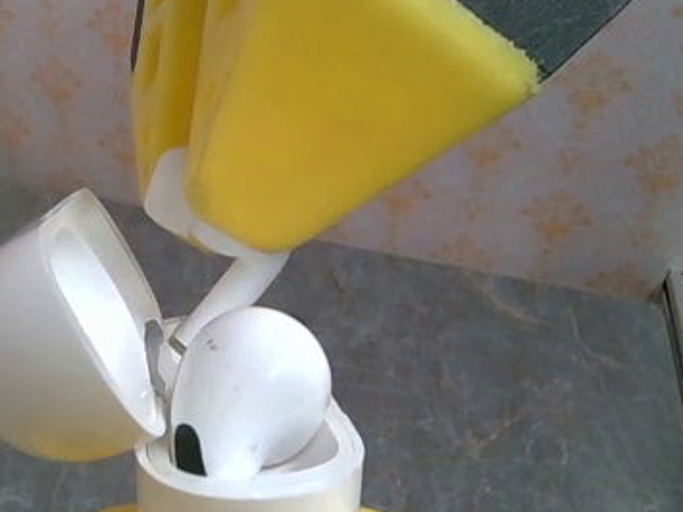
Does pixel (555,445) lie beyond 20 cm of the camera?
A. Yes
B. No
A. Yes

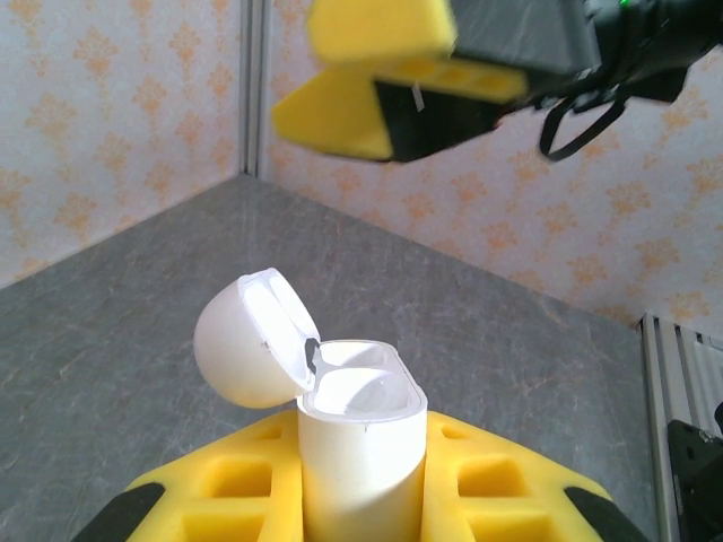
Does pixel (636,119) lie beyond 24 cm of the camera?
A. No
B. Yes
B. Yes

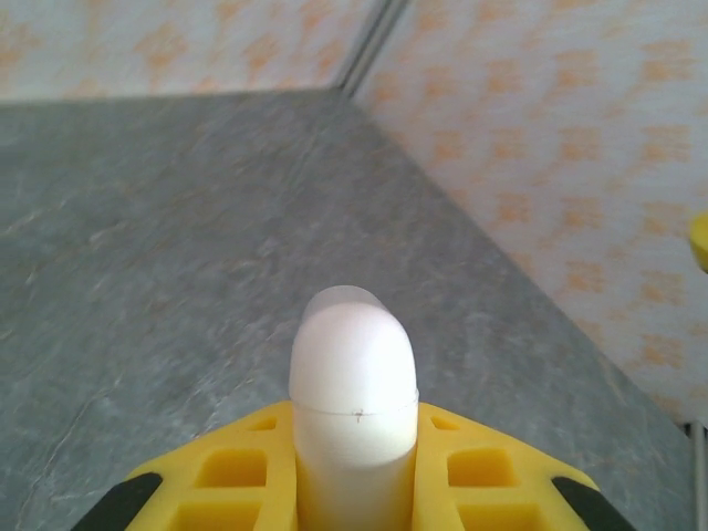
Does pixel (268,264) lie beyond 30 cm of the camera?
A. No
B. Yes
B. Yes

